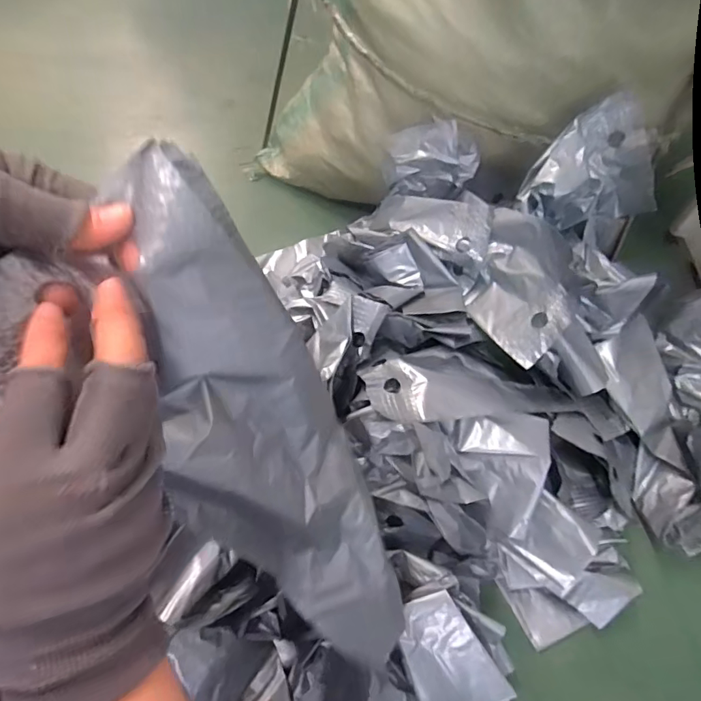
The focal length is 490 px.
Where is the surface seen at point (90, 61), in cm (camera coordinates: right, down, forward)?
(-61.5, -68.5, 116.8)

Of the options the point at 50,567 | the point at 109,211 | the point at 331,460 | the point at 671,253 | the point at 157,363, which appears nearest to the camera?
the point at 50,567

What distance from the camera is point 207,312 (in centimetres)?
26.0

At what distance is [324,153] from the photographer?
0.786 m

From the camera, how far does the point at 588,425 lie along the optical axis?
0.553m

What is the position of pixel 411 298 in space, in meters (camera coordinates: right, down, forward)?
(0.075, -0.064, 0.609)

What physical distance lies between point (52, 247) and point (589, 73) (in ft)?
1.939

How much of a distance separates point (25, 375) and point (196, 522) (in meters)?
0.147

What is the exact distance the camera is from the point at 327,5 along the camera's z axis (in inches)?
24.39

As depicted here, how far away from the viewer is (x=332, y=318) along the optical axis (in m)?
0.582

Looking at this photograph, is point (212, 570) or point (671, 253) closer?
point (212, 570)

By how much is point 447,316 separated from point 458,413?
0.133m

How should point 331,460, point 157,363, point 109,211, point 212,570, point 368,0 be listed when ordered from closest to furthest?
1. point 109,211
2. point 157,363
3. point 331,460
4. point 212,570
5. point 368,0

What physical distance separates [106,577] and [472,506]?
40.3 centimetres

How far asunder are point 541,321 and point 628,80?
0.300 meters

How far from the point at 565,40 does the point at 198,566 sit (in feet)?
2.198

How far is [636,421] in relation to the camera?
595mm

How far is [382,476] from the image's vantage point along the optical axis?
21.06 inches

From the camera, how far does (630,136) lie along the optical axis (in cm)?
55.6

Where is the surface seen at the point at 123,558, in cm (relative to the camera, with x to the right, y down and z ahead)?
(-8.9, 8.2, 19.4)

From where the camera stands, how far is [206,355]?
267mm

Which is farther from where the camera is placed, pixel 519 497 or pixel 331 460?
pixel 519 497

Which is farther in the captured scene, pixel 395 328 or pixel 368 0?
pixel 368 0
